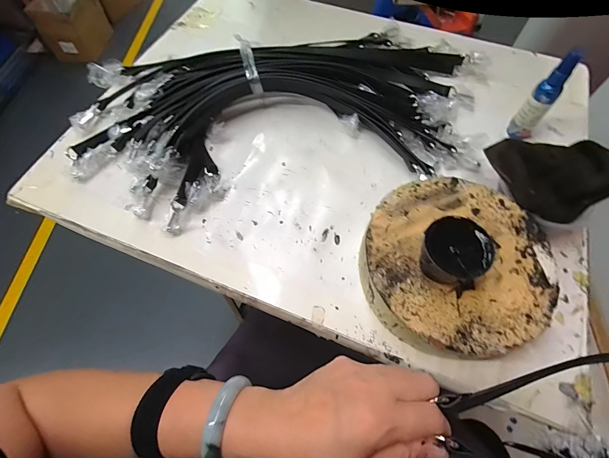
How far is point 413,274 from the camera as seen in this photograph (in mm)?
334

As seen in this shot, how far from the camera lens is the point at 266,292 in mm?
382

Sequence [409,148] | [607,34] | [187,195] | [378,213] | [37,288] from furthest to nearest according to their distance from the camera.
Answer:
[37,288] > [607,34] > [409,148] > [187,195] > [378,213]

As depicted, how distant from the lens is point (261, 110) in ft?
1.709

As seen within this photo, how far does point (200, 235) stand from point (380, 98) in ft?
1.086

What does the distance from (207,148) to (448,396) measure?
1.390 feet

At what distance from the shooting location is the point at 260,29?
1.978 ft

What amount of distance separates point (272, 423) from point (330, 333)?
0.490 feet

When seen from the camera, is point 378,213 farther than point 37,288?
No

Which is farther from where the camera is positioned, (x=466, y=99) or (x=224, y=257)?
(x=466, y=99)

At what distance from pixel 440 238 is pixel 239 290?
0.231 meters

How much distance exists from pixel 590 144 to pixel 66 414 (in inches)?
22.60

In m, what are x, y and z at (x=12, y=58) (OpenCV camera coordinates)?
(-1.508, -0.879, 1.656)

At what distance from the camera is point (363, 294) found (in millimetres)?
379

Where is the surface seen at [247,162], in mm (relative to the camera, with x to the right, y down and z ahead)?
(-83, -96, 466)

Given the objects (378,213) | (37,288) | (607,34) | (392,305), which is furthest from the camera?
(37,288)

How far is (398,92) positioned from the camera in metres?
0.499

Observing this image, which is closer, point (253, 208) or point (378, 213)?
point (378, 213)

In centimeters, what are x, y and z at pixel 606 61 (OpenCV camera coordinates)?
(105.0, -58.0, 111.2)

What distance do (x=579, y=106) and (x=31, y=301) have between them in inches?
71.35

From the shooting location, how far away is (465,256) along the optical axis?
298 mm

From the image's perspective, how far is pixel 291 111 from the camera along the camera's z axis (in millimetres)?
516

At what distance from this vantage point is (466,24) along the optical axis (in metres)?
1.491
